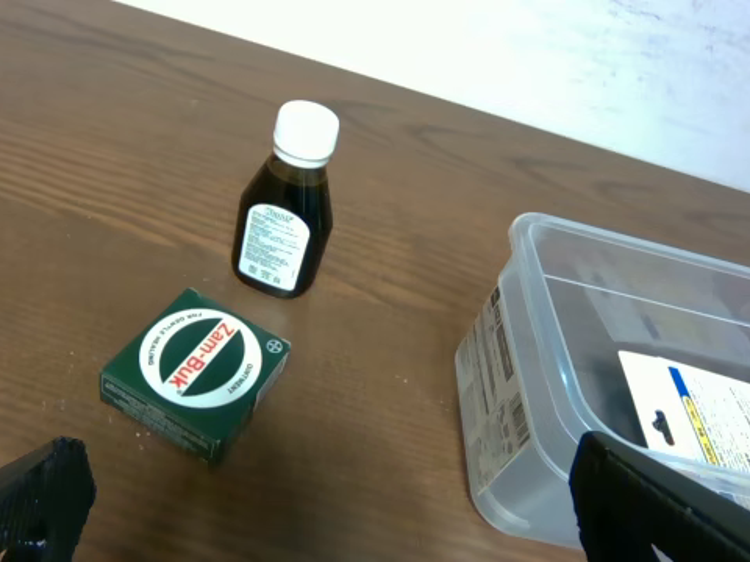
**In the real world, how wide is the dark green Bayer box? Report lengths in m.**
0.063

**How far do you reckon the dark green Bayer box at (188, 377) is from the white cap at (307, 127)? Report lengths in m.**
0.129

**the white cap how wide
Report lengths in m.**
0.028

